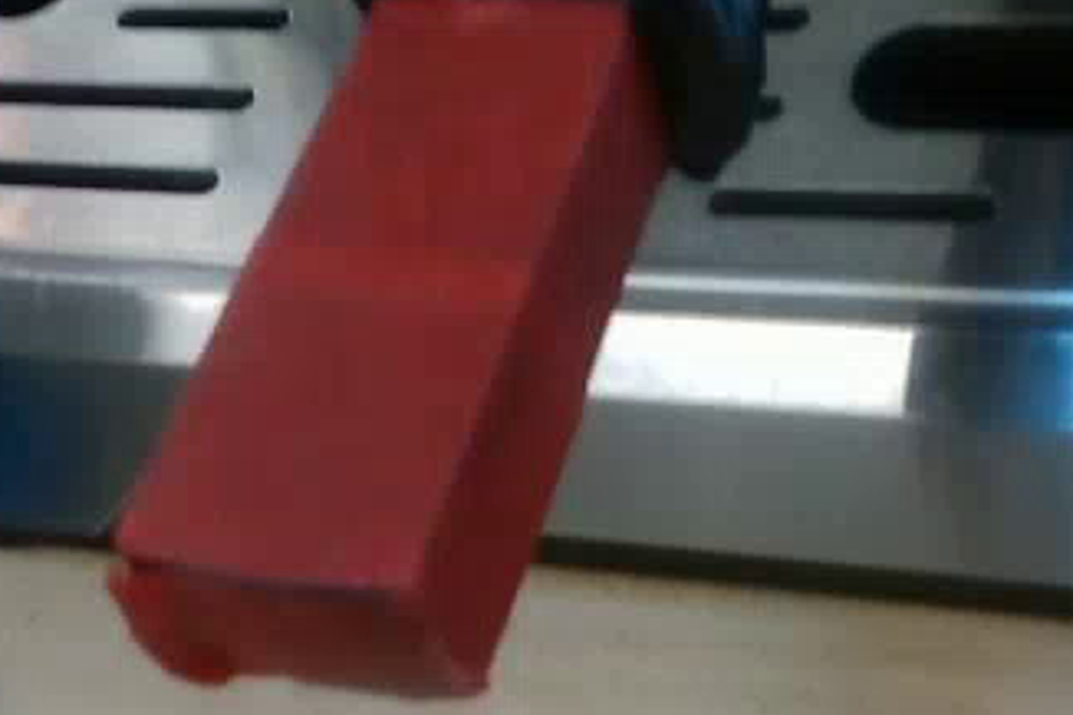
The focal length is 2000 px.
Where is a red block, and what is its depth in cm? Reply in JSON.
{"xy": [340, 499], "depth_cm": 12.0}
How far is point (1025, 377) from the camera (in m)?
0.236
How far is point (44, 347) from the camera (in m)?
0.288
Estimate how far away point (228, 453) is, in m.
0.124
